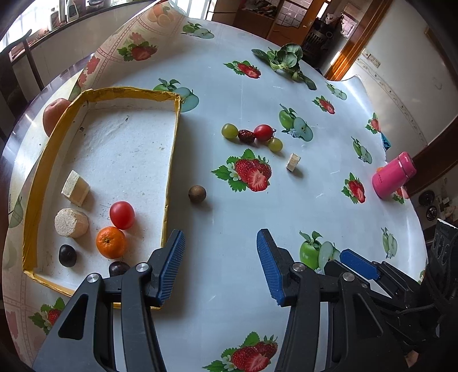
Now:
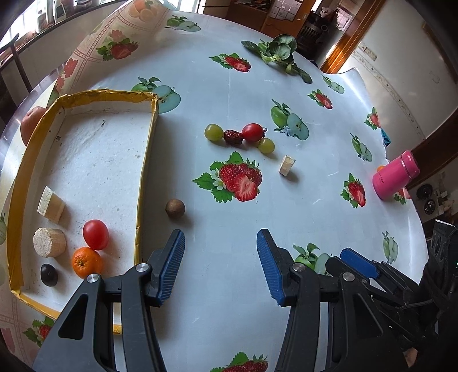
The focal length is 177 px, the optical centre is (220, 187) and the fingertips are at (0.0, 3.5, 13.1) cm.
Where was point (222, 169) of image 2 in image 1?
[237, 163]
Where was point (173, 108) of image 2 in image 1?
[192, 108]
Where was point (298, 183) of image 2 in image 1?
[304, 179]
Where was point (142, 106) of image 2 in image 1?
[164, 105]
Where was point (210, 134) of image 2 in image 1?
[226, 132]
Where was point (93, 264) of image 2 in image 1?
[119, 242]
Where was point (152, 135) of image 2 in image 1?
[177, 131]
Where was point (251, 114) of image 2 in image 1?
[262, 116]
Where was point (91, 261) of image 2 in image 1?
[117, 238]
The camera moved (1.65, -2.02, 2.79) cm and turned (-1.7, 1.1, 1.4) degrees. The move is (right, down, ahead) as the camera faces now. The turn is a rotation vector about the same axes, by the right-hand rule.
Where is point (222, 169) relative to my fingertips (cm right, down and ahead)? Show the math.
In image 1: (237, 163)
Lens distortion: small
Without the rotation = (237, 163) rotated by (1.7, -1.1, -1.4) degrees = (233, 157)
Disparity in y = 157 - 169 = -12 px
Pixels from centre = 157 - 187 = -30 px
Depth = (focal length * move down - pixels from centre * move ahead) / disparity = (177 * (-2.02) - (-30) * 2.79) / (-12) = (-357.54 - (-83.7)) / (-12) = -273.84 / (-12) = 22.8 cm
Right of the camera = (x - centre x) * depth / focal length = (222 - 220) * 22.8 / 177 = 0.3 cm
Down from the camera = (y - centre y) * depth / focal length = (169 - 187) * 22.8 / 177 = -2.3 cm
Offset = (right, down, depth) - fingertips = (0.3, -2.3, 22.8) - (0.0, 3.5, 13.1) = (0.3, -5.8, 9.7) cm
Is that point where the fingertips would close? no
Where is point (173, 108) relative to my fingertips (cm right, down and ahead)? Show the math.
In image 1: (192, 108)
Lens distortion: too large to triangulate
Depth ≈ 25.1 cm
Right of the camera ≈ -7.4 cm
Down from the camera ≈ -12.5 cm
Offset = (right, down, depth) - fingertips = (-7.4, -12.5, 25.1) - (0.0, 3.5, 13.1) = (-7.4, -16.0, 12.0) cm
Is that point where the fingertips would close? no
